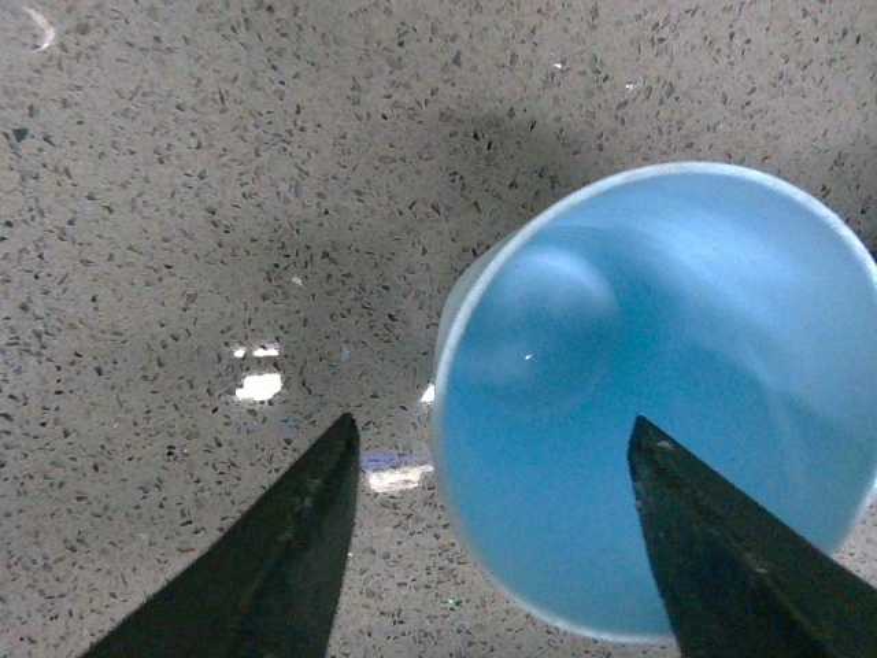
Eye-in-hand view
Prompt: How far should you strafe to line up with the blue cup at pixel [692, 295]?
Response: 53 mm to the right

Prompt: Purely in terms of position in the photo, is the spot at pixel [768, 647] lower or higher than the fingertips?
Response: Lower

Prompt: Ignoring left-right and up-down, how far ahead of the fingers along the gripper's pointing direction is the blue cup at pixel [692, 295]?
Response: Approximately 44 mm

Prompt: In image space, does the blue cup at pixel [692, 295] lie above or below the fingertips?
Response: Above

